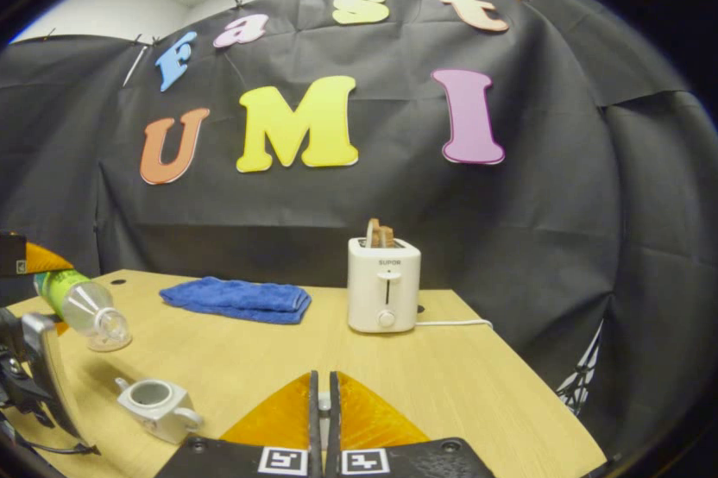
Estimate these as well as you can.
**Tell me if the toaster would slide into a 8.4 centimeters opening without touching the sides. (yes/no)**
No

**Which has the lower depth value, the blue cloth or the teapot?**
The nearer one is the teapot.

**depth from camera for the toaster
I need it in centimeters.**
I'd estimate 45.3 centimeters.

